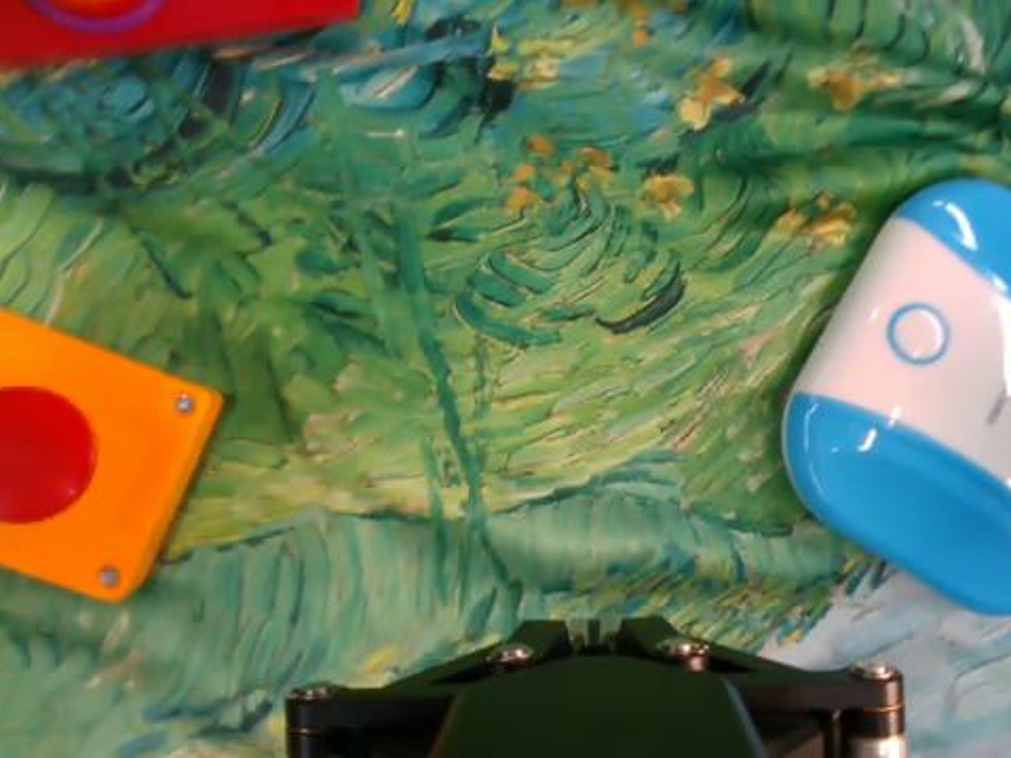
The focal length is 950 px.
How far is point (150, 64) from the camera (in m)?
0.359
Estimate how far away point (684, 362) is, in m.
0.407
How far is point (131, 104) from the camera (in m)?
0.357
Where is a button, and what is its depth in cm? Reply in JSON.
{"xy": [919, 328], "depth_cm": 40.2}
